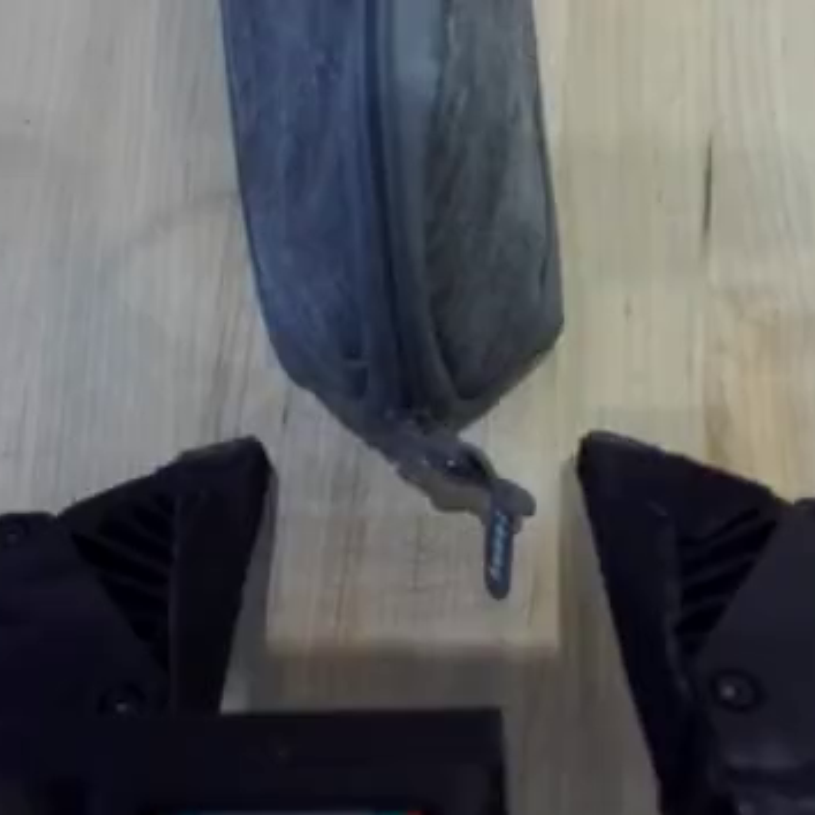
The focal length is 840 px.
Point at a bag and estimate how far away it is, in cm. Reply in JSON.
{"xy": [385, 88], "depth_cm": 14.1}
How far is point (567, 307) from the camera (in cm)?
23.6
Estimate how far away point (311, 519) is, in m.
0.220
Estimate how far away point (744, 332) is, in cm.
23.9
